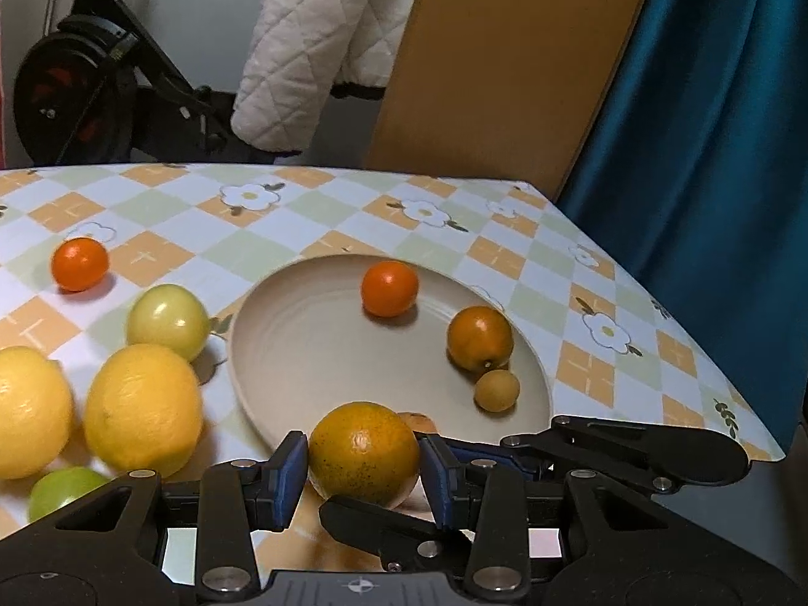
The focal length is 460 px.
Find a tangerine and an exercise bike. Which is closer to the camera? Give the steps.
Tangerine: pixel (391, 286), depth ~ 29.8 cm
Exercise bike: pixel (96, 92), depth ~ 88.9 cm
Compare the depths: 29.8 < 88.9
Closer: tangerine
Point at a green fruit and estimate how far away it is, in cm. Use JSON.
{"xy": [63, 486], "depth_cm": 14.0}
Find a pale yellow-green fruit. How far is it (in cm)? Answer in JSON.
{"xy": [18, 406], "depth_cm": 15.2}
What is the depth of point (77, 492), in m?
0.142
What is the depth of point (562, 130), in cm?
60.1
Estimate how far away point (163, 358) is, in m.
0.189
